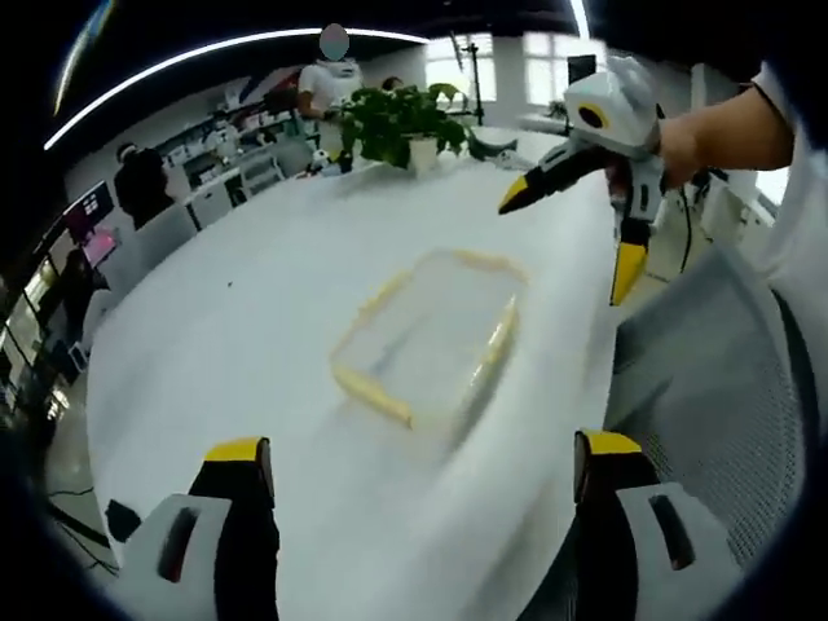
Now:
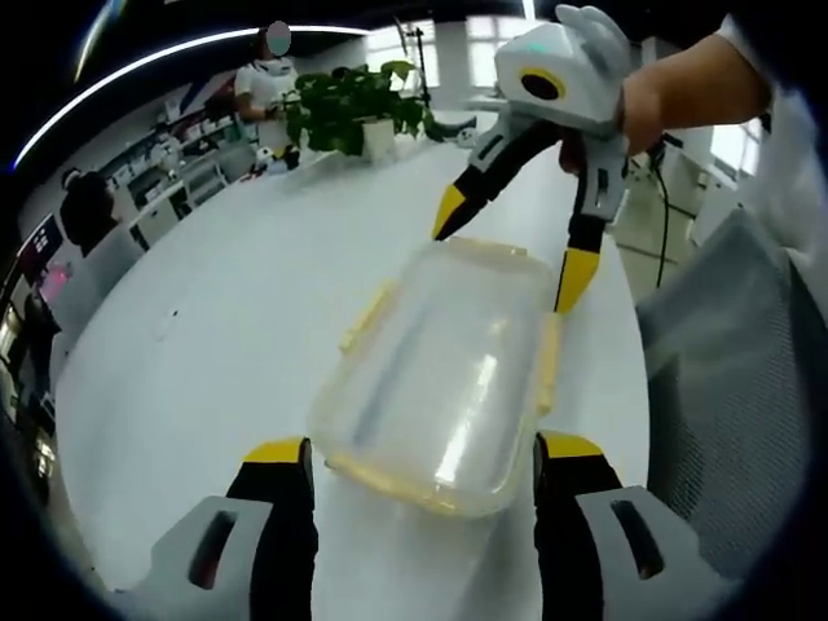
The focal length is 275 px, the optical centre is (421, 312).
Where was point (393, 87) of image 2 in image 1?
[440, 106]
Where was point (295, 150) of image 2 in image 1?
[348, 156]
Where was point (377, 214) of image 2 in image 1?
[411, 222]
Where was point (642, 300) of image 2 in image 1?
[629, 319]
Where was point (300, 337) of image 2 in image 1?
[332, 311]
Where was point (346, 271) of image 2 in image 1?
[377, 266]
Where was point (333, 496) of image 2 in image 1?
[329, 424]
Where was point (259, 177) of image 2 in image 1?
[314, 177]
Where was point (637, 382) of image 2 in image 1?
[602, 385]
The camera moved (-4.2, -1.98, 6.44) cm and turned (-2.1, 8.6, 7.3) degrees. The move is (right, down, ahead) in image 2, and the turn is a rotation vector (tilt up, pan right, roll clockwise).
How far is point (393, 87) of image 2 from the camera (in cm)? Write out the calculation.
Match in image 1: (440, 106)
Lens distortion: too large to triangulate
Depth by eye ~ 49.0 cm
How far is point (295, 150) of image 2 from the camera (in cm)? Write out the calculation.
Match in image 1: (348, 156)
Lens distortion: too large to triangulate
Depth by eye ~ 72.0 cm
